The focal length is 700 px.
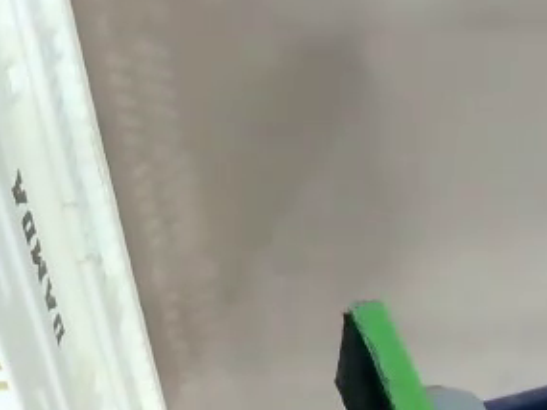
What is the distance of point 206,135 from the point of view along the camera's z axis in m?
0.372

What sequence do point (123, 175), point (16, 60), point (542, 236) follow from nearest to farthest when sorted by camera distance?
point (16, 60)
point (123, 175)
point (542, 236)

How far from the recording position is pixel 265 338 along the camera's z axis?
16.72 inches

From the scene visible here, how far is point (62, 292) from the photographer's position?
0.275 m

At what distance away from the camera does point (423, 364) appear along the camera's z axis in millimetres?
442

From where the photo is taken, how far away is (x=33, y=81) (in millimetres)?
267

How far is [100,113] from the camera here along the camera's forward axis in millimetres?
364

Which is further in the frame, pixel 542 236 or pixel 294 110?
pixel 542 236

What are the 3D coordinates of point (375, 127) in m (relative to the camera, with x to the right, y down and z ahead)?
(0.056, -0.041, 0.377)

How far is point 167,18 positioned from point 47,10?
66 millimetres

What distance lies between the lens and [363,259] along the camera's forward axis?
0.408m

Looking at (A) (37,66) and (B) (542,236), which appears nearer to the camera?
(A) (37,66)

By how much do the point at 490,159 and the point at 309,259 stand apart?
0.119 m

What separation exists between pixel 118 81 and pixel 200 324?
15.6 cm

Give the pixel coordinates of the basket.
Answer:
(14, 140)

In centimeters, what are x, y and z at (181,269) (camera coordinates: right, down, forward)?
(-5.3, 3.8, 40.3)

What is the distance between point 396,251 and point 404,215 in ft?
0.076

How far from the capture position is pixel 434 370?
44.5cm
